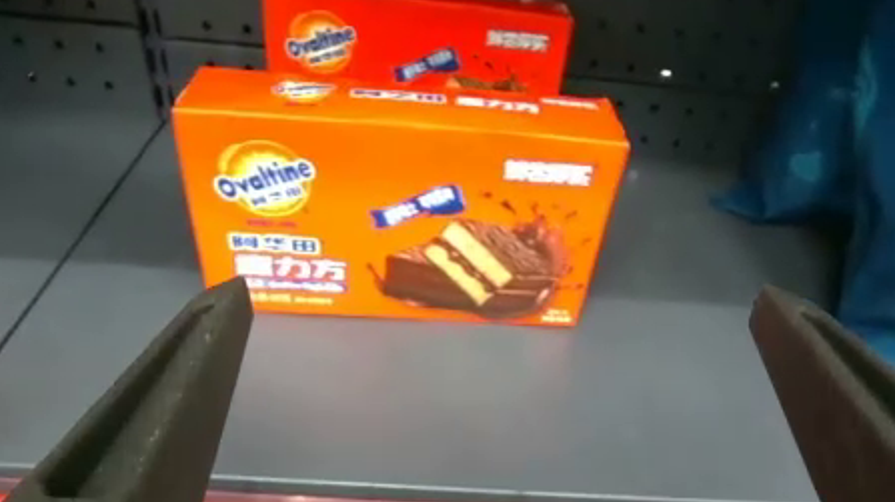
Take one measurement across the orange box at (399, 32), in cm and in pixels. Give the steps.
Actual span ≈ 17.1 cm
Edge pixels: (266, 17), (566, 53)
Span in the image = √((566 - 266)² + (53 - 17)²) = 302 px
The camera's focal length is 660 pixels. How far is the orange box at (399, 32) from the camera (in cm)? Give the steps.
Depth = focal length × actual span / span in the image = 660 × 17.1 / 302 = 37.4 cm
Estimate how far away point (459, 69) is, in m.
0.386
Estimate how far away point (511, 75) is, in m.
0.389
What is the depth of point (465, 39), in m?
0.375
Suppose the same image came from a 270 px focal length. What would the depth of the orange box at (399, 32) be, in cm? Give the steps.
Depth = focal length × actual span / span in the image = 270 × 17.1 / 302 = 15.3 cm
